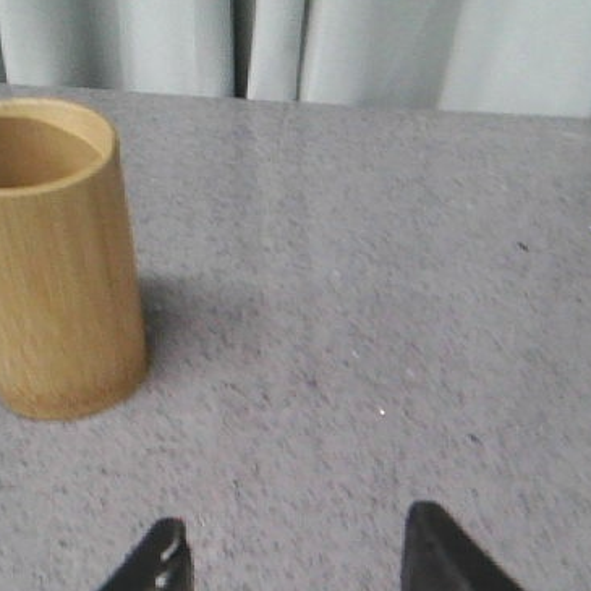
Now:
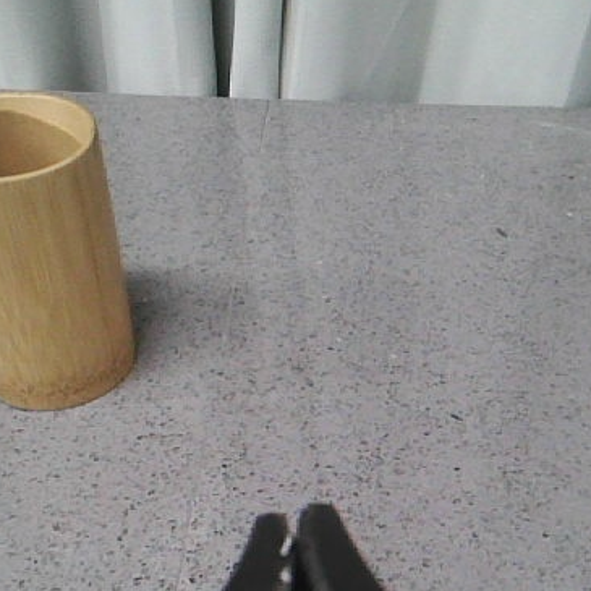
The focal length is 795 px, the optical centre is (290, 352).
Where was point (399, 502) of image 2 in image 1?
hidden
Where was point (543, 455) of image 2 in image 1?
[563, 482]
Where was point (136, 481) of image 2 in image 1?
[145, 497]
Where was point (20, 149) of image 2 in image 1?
[36, 158]
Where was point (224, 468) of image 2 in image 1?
[235, 486]
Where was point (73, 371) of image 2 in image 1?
[83, 382]
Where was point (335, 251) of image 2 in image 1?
[352, 261]
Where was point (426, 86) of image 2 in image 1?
[448, 91]
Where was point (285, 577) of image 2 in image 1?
on the gripper
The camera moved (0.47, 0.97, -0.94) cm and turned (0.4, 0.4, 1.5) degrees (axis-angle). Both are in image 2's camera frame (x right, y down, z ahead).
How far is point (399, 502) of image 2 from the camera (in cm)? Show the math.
Match in image 1: hidden, so can't triangulate
Depth by eye ~ 35.3 cm
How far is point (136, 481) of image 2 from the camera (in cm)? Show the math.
Match in image 1: (145, 497)
Lens distortion: small
With the camera's turn undone = (145, 497) rotated by (-0.4, -0.4, -1.5) degrees = (143, 507)
Disparity in y = 507 - 481 = 26 px
Pixels from centre = 507 - 352 = 155 px
Depth = (focal length * move down - pixels from centre * move ahead) / disparity = (795 * 0.97 - 155 * (-0.94)) / 26 = (771.15 - (-145.7)) / 26 = 916.85 / 26 = 35.3 cm
